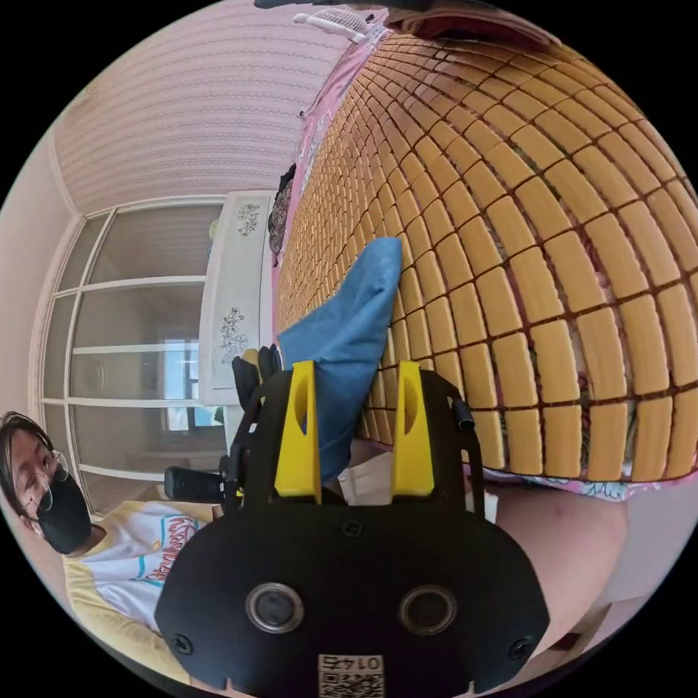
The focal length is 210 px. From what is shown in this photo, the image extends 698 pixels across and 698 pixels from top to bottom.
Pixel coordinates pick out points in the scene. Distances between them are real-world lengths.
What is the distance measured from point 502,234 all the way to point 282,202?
1.47 metres

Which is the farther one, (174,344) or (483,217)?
(174,344)

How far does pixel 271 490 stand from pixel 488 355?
13.2 centimetres

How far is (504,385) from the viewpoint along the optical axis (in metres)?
0.10

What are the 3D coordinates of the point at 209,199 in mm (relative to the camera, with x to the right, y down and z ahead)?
(-1469, -1589, 1639)

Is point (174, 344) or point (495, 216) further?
point (174, 344)

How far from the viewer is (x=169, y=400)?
136.7 centimetres

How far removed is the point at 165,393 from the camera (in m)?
1.36

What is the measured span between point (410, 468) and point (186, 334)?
204.0cm

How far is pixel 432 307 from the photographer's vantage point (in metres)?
0.16

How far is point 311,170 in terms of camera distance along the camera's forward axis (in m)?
0.66

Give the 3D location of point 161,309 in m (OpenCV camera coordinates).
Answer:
(-1.690, -0.376, 1.469)

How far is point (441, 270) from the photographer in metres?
0.15

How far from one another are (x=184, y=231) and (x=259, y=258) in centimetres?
103.5

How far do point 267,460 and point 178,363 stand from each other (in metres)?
1.98

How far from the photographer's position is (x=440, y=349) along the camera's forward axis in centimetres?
15.1

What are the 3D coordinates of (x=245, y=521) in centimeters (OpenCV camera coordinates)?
(-2.8, 4.6, 4.2)

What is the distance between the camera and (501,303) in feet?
0.35

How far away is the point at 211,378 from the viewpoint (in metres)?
1.35

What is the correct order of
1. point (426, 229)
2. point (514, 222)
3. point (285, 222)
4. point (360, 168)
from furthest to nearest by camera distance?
1. point (285, 222)
2. point (360, 168)
3. point (426, 229)
4. point (514, 222)

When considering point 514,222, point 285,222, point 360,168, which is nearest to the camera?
point 514,222

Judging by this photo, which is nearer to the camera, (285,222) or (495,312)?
(495,312)

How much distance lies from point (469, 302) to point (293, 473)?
13.9cm
